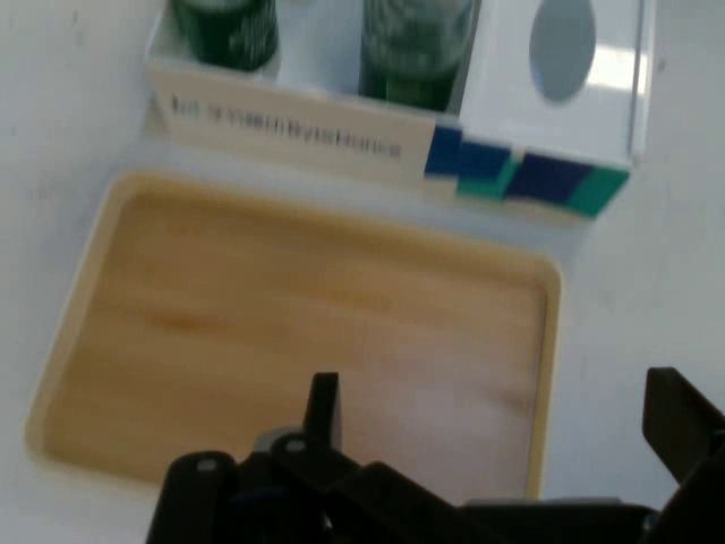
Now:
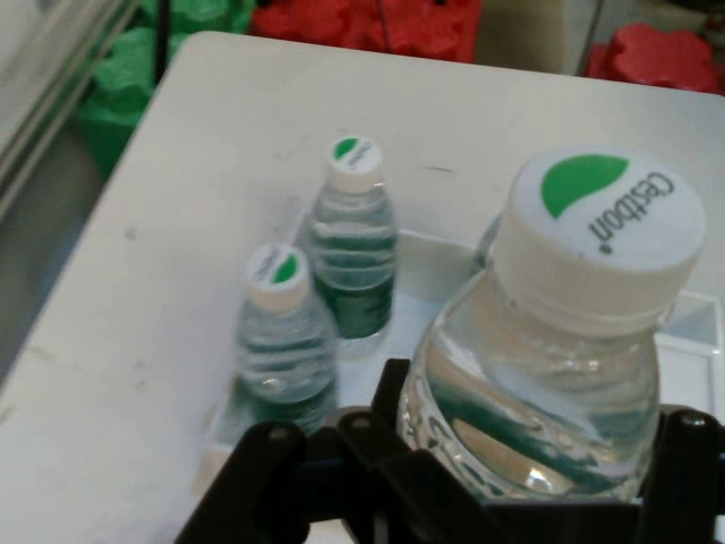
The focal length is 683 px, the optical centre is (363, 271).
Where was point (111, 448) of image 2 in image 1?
[58, 89]
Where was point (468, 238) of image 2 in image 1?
out of view
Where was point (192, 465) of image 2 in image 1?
[140, 102]
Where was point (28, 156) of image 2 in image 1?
out of view
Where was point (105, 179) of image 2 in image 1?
out of view
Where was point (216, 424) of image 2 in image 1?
[153, 36]
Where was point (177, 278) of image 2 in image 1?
out of view
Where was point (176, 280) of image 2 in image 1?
out of view
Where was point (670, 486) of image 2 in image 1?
on the gripper
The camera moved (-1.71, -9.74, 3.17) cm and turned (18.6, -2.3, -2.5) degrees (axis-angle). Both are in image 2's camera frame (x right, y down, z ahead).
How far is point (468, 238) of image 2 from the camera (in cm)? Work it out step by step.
Match in image 1: out of view, so can't triangulate
Depth by eye ≈ 59.8 cm
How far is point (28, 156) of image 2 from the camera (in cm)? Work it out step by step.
Match in image 1: out of view, so can't triangulate
Depth by eye ≈ 72.0 cm
